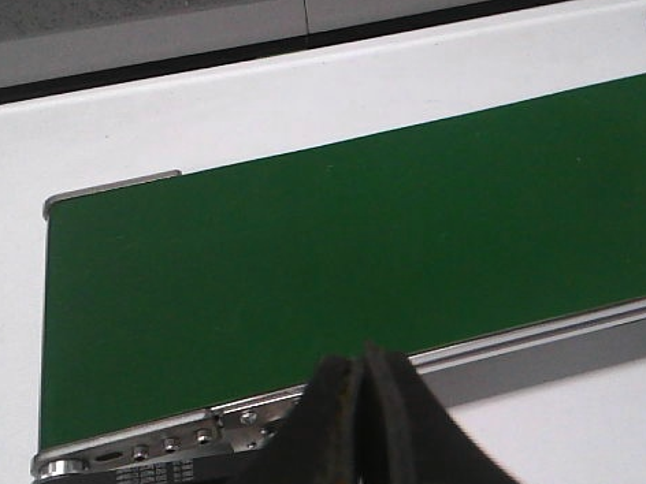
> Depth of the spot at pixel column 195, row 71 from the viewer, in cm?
56.1 cm
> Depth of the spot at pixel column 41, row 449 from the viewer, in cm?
30.5 cm
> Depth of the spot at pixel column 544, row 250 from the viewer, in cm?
34.0 cm
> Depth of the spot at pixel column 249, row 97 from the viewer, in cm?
53.7 cm
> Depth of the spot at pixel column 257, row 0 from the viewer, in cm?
52.6 cm
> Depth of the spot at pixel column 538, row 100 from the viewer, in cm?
40.7 cm
